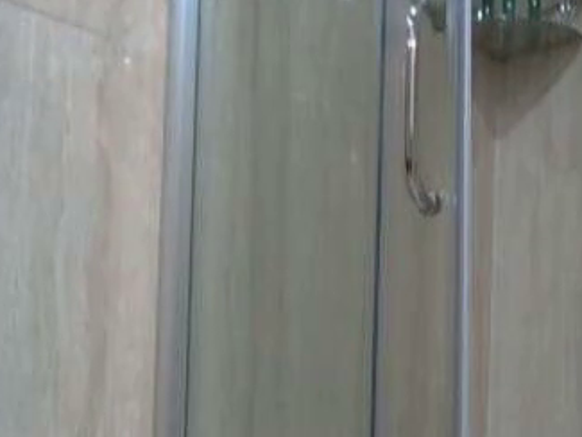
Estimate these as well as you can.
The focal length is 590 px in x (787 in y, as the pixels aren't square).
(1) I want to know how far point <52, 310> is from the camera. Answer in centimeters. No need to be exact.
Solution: 77 cm, roughly.
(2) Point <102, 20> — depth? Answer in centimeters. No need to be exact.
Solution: Depth: 83 cm.
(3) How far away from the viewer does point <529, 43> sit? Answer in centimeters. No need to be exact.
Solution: Somewhere near 137 cm.
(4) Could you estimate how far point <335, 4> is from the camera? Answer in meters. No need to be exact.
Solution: I'd say 0.67 m.
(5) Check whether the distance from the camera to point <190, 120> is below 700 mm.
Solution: No
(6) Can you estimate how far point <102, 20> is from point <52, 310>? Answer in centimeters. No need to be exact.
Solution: Roughly 29 cm in a straight line.
